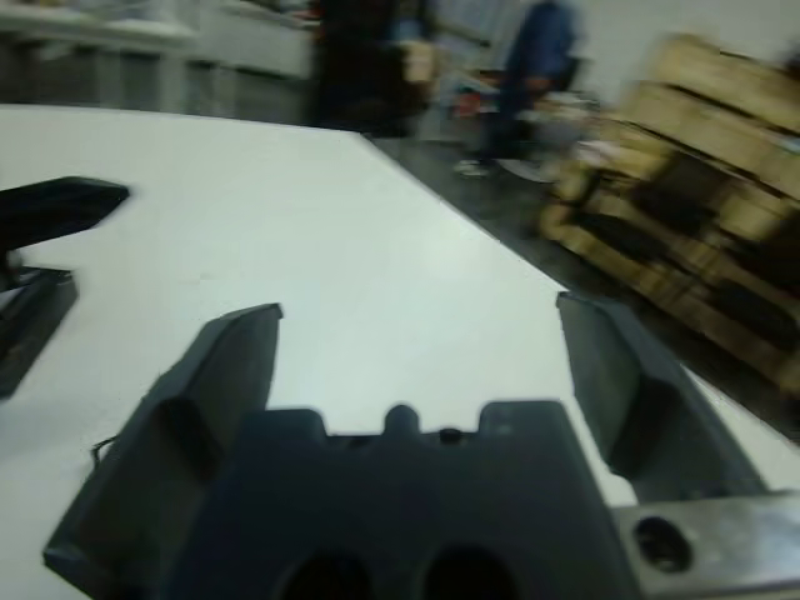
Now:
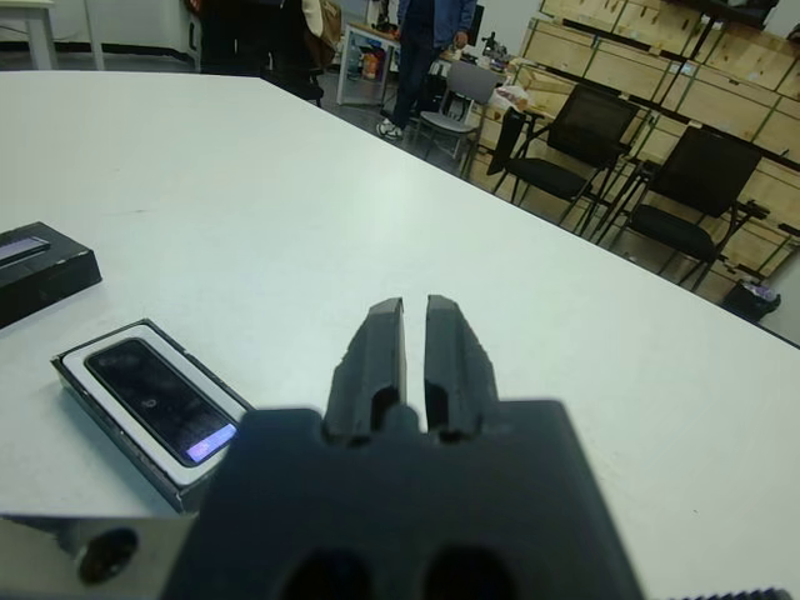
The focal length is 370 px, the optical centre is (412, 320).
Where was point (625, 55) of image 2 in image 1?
[730, 125]
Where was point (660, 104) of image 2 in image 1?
[759, 177]
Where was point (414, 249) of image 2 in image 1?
[451, 337]
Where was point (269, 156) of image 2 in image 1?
[337, 220]
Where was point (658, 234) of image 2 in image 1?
[740, 316]
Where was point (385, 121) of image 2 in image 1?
[466, 161]
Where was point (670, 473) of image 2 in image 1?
out of view
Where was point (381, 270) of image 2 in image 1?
[413, 360]
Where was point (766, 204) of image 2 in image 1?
out of view
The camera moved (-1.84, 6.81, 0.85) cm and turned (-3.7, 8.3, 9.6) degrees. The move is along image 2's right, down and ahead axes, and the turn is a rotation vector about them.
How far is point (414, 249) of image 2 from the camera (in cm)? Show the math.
In image 1: (451, 337)
Lens distortion: small
Without the rotation = (451, 337) rotated by (3.7, -8.3, -9.6) degrees = (398, 311)
Parallax in y = 311 - 249 = 62 px
Pixels from centre = 311 - 320 = -9 px
Depth = (focal length * move down - pixels from centre * move ahead) / parallax = (370 * 6.81 - (-9) * 0.85) / 62 = (2519.7 - (-7.65)) / 62 = 2527.35 / 62 = 40.8 cm
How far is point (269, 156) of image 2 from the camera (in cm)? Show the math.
In image 1: (337, 220)
Lens distortion: small
Without the rotation = (337, 220) rotated by (3.7, -8.3, -9.6) degrees = (258, 208)
Parallax in y = 208 - 156 = 52 px
Pixels from centre = 208 - 320 = -112 px
Depth = (focal length * move down - pixels from centre * move ahead) / parallax = (370 * 6.81 - (-112) * 0.85) / 52 = (2519.7 - (-95.2)) / 52 = 2614.9 / 52 = 50.3 cm
